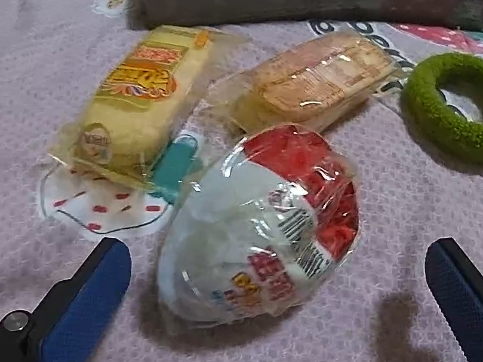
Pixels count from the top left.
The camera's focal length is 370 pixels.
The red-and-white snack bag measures 1.8 in across.
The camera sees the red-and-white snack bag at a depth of 3.5 in.
